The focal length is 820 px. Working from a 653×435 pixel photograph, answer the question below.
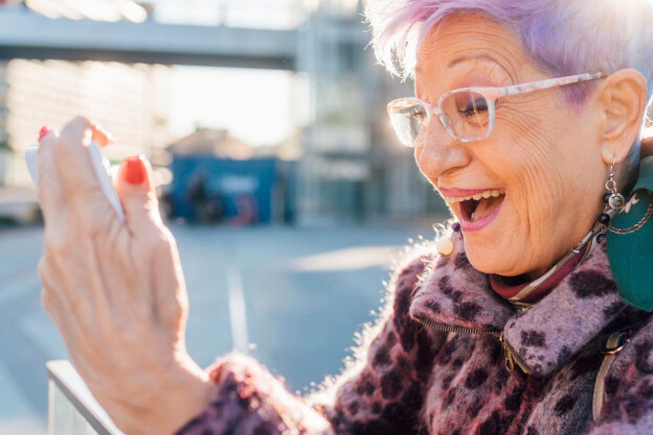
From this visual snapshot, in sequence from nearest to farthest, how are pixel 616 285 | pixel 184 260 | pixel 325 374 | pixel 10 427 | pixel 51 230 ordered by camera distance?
pixel 51 230, pixel 616 285, pixel 10 427, pixel 325 374, pixel 184 260

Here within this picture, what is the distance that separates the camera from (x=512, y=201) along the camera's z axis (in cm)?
135

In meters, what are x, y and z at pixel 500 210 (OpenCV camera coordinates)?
(0.29, -0.01, 1.37)

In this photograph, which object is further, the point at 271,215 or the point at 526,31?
the point at 271,215

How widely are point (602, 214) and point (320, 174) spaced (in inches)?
948

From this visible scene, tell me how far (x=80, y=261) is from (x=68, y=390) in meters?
0.97

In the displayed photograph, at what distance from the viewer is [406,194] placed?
2615 cm

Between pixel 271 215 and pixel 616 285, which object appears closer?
pixel 616 285

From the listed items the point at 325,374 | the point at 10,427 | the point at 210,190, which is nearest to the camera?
the point at 10,427

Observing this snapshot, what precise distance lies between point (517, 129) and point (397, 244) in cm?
1660

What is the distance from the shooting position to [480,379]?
4.79 feet

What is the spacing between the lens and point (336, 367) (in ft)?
20.4

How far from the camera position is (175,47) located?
27179 mm

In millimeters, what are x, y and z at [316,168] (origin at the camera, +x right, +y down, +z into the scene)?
(-305, -1527, 25376)

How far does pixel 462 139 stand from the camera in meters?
1.34

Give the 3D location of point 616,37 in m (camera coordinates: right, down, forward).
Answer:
(0.46, -0.28, 1.30)

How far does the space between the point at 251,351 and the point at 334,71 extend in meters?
19.8

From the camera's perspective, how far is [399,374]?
67.2 inches

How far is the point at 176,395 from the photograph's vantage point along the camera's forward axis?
0.88 metres

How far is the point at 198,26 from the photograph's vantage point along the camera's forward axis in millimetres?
27109

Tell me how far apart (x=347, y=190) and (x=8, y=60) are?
1544 centimetres

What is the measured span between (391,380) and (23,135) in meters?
77.0

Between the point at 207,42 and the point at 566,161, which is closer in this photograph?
the point at 566,161
